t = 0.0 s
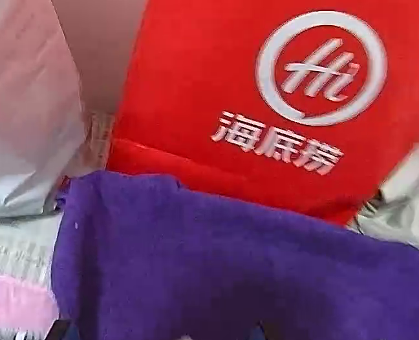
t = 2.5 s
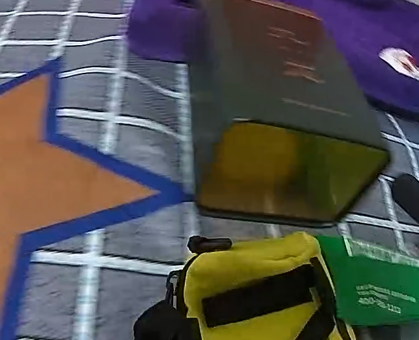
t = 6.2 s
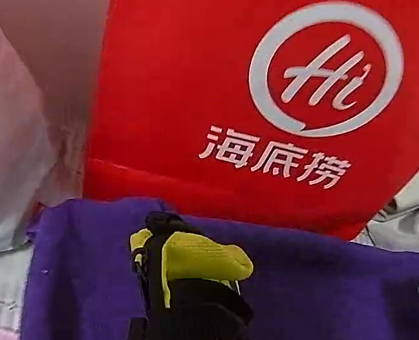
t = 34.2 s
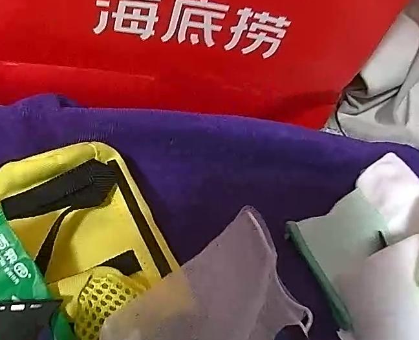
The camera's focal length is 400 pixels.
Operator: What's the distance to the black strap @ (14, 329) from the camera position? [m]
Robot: Approximately 0.118 m
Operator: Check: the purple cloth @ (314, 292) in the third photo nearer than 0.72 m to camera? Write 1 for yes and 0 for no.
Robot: 1
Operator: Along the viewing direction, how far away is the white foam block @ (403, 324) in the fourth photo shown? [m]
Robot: Approximately 0.172 m
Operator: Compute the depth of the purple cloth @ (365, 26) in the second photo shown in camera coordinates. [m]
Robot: Approximately 0.401 m
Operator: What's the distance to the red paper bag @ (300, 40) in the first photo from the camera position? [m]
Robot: Approximately 0.228 m
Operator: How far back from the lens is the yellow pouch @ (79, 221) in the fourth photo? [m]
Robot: Approximately 0.171 m
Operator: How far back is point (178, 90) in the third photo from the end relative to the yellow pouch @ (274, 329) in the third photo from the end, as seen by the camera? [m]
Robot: Approximately 0.101 m
